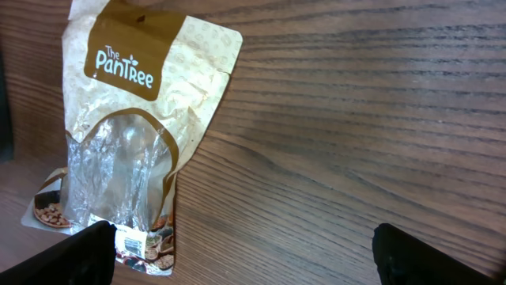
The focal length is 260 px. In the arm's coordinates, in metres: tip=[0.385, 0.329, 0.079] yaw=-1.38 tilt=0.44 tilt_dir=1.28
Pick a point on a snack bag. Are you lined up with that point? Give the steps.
Snack bag: pixel (150, 58)
Going straight down, the gripper lands at: (300, 167)
Error right in the image ≈ -0.103 m
Error up in the image ≈ 0.070 m
Image right, in the arm's axes = (cos(yaw), sin(yaw)) = (cos(-1.38), sin(-1.38)) = (0.190, -0.982)
Image up, in the arm's axes = (-sin(yaw), cos(yaw)) = (0.982, 0.190)
Move = error right × image right + error up × image up = -0.103 × (0.190, -0.982) + 0.070 × (0.982, 0.190) = (0.049, 0.114) m
New position = tip + move = (0.385, 0.329) + (0.049, 0.114) = (0.434, 0.443) m
Distance to move = √(0.049² + 0.114²) = 0.124 m
Lined up (within 0.02 m)? 0.124 ≥ 0.02, so no
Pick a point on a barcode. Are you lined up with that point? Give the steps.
Barcode: pixel (132, 245)
Going straight down, the gripper lands at: (300, 167)
Error right in the image ≈ -0.131 m
Error up in the image ≈ -0.078 m
Image right, in the arm's axes = (cos(yaw), sin(yaw)) = (cos(-1.38), sin(-1.38)) = (0.190, -0.982)
Image up, in the arm's axes = (-sin(yaw), cos(yaw)) = (0.982, 0.190)
Move = error right × image right + error up × image up = -0.131 × (0.190, -0.982) + (-0.078) × (0.982, 0.190) = (-0.101, 0.114) m
New position = tip + move = (0.385, 0.329) + (-0.101, 0.114) = (0.284, 0.443) m
Distance to move = √((-0.101)² + 0.114²) = 0.152 m
Lined up (within 0.02 m)? 0.152 ≥ 0.02, so no
